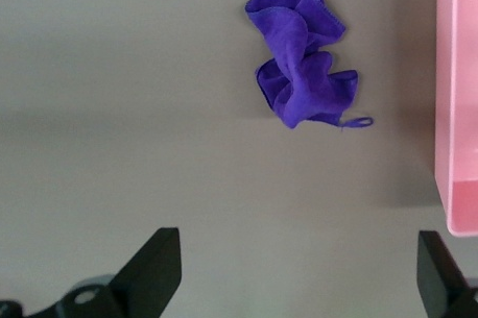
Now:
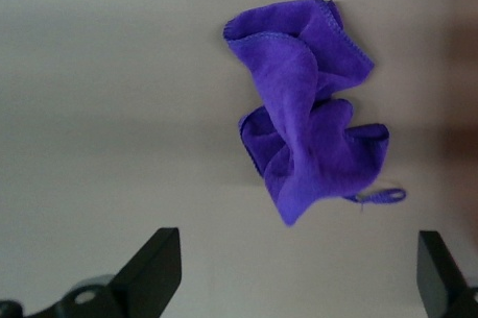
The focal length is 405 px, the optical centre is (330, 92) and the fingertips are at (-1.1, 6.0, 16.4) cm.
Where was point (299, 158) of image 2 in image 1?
[296, 81]
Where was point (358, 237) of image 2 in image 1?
[341, 153]
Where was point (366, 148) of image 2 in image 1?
[343, 86]
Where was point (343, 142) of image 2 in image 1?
[327, 80]
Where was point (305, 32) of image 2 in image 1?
[298, 6]
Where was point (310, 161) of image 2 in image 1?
[304, 84]
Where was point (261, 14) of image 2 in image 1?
out of view
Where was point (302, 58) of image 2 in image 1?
[297, 22]
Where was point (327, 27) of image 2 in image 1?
[312, 2]
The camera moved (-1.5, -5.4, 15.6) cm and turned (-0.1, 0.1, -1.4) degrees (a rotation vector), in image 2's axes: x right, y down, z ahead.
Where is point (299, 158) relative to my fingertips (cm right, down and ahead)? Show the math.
Match in image 1: (296, 81)
Lens distortion: small
Corrected for the turn = (296, 81) rotated by (0.1, -0.1, 1.4) degrees = (296, 79)
Parallax in y = 79 - 158 = -79 px
Pixels from centre = 79 - 92 = -13 px
Depth = (focal length * move down - pixels from centre * move ahead) / parallax = (405 * (-5.4) - (-13) * 15.6) / (-79) = (-2187 - (-202.8)) / (-79) = -1984.2 / (-79) = 25.1 cm
Right of the camera = (x - centre x) * depth / focal length = (299 - 330) * 25.1 / 405 = -1.9 cm
Down from the camera = (y - centre y) * depth / focal length = (158 - 92) * 25.1 / 405 = 4.1 cm
From the fingertips = (right, down, depth) - fingertips = (-1.9, 4.1, 25.1) - (-1.1, 6.0, 16.4) = (-0.8, -1.9, 8.7) cm
Between the fingers? no
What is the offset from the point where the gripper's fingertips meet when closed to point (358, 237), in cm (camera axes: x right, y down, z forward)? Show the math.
Match in image 1: (341, 153)
Lens distortion: small
Corrected for the turn = (341, 153) rotated by (0.1, -0.1, 1.4) degrees = (339, 153)
Parallax in y = 153 - 237 = -84 px
Pixels from centre = 153 - 92 = 61 px
Depth = (focal length * move down - pixels from centre * move ahead) / parallax = (405 * (-5.4) - 61 * 15.6) / (-84) = (-2187 - 951.6) / (-84) = -3138.6 / (-84) = 37.4 cm
Right of the camera = (x - centre x) * depth / focal length = (358 - 330) * 37.4 / 405 = 2.6 cm
Down from the camera = (y - centre y) * depth / focal length = (237 - 92) * 37.4 / 405 = 13.4 cm
From the fingertips = (right, down, depth) - fingertips = (2.6, 13.4, 37.4) - (-1.1, 6.0, 16.4) = (3.7, 7.4, 21.0) cm
Between the fingers? no
